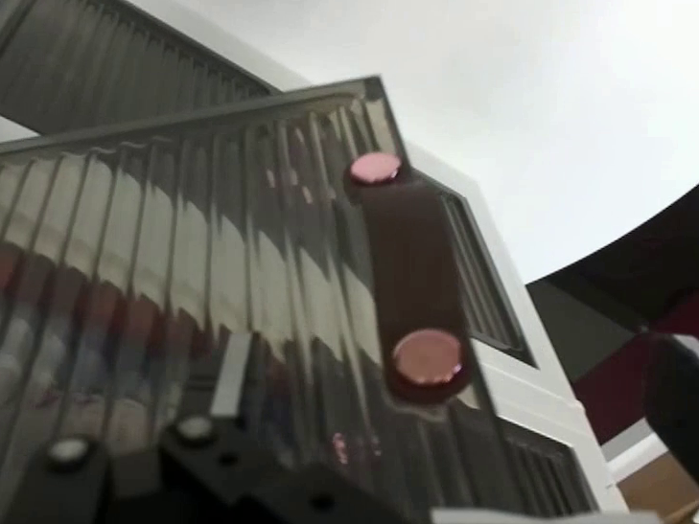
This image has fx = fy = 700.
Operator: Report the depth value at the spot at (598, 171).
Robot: 27.1 inches
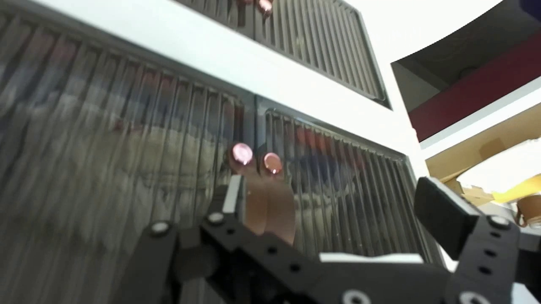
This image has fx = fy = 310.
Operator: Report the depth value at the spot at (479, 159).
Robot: 33.5 inches
